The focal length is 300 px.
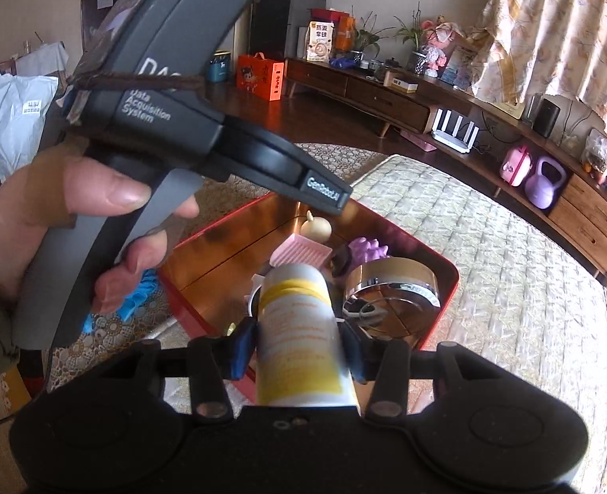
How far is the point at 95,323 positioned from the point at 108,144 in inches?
8.24

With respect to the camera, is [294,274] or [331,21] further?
[331,21]

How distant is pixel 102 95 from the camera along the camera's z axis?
6.5 centimetres

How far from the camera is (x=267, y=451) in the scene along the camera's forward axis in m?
0.044

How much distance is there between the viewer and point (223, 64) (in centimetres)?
225.5

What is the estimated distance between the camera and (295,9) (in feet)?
5.366

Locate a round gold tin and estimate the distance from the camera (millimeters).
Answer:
[394,282], 190 millimeters

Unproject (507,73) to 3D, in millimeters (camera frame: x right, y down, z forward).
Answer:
(1109, -952, 1108)

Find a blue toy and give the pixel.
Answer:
(138, 298)

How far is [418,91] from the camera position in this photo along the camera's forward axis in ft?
4.909

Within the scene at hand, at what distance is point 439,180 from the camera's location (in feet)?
1.436

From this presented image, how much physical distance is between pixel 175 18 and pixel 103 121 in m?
0.040

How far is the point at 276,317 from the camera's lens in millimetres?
123

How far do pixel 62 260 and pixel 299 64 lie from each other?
218.6 centimetres

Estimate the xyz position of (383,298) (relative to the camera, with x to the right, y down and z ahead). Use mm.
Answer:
(57, 37, 204)

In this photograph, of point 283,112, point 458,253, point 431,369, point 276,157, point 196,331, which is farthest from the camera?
point 283,112

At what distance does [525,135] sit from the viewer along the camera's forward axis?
1.107 m

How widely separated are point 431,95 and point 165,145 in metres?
1.804

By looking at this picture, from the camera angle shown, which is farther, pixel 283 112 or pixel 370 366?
pixel 283 112
